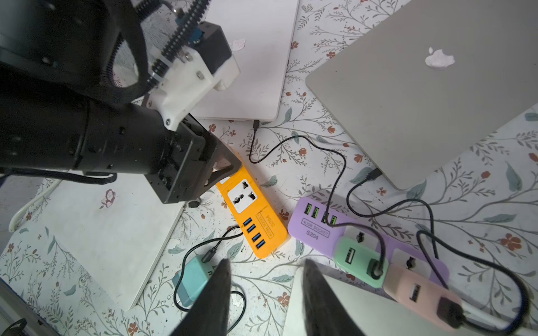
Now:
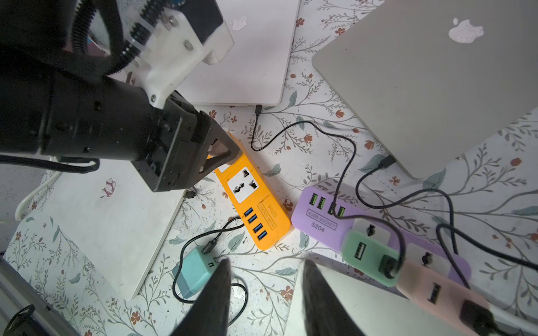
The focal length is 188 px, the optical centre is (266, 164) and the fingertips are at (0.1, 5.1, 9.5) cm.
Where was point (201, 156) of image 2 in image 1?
[207, 171]
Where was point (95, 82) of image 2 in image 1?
[120, 108]
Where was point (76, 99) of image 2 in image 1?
[106, 124]
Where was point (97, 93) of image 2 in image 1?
[122, 119]
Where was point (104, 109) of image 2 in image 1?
[127, 132]
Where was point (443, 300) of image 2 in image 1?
[422, 298]
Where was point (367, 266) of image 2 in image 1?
[356, 269]
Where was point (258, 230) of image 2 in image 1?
[256, 239]
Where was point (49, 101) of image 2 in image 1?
[85, 126]
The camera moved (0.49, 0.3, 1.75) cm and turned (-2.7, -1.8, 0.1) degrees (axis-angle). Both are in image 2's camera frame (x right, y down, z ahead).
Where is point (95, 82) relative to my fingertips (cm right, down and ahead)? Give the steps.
In image 1: (120, 108)
Lens distortion: small
Without the rotation = (120, 108) rotated by (2.7, 1.8, -0.1) degrees = (127, 100)
Parallax in x = 127 - 95 = 32 px
Pixels from centre = 127 - 266 = -139 px
Depth = (focal length × move right - pixels from centre × move ahead) / parallax = (188 × 0.49 - (-139) × 1.75) / 32 = (92.12 - (-243.25)) / 32 = 335.37 / 32 = 10.5 cm
Right of the camera ≈ -9.6 cm
Down from the camera ≈ -4.3 cm
From the fingertips = (right, down, depth) - fingertips = (-9.6, -4.3, 10.5) - (0.1, 5.1, 9.5) = (-9.7, -9.4, 1.0) cm
Between the fingers? no
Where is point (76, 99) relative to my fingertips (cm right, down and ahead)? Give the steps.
In image 1: (106, 124)
Lens distortion: small
Without the rotation = (106, 124) rotated by (2.7, 1.8, -0.1) degrees = (114, 116)
Parallax in x = 114 - 76 = 38 px
Pixels from centre = 114 - 266 = -152 px
Depth = (focal length × move right - pixels from centre × move ahead) / parallax = (188 × 0.49 - (-152) × 1.75) / 38 = (92.12 - (-266)) / 38 = 358.12 / 38 = 9.4 cm
Right of the camera ≈ -9.5 cm
Down from the camera ≈ -3.1 cm
From the fingertips = (right, down, depth) - fingertips = (-9.5, -3.1, 9.4) - (0.1, 5.1, 9.5) = (-9.6, -8.2, -0.1) cm
Between the fingers? no
